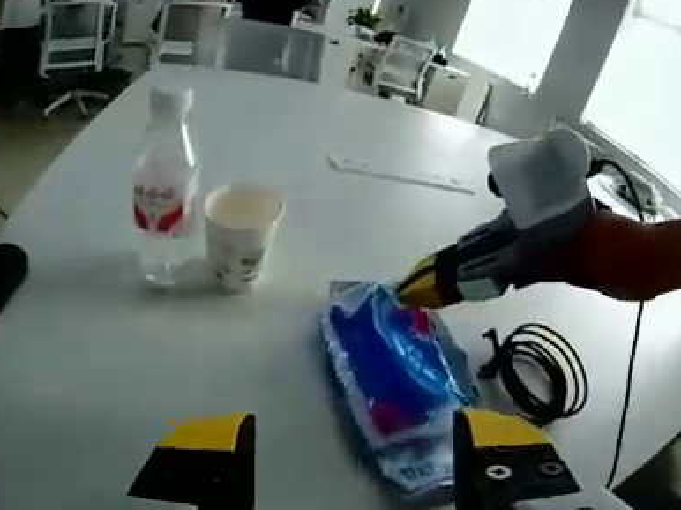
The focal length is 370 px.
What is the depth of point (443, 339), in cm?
34.5
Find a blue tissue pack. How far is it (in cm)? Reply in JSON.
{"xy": [401, 371], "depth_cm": 27.1}
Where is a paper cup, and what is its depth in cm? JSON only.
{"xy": [244, 212], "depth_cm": 33.1}
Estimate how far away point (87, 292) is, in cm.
27.0
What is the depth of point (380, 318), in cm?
30.4
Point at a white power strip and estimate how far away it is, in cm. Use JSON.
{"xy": [350, 166], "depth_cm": 62.2}
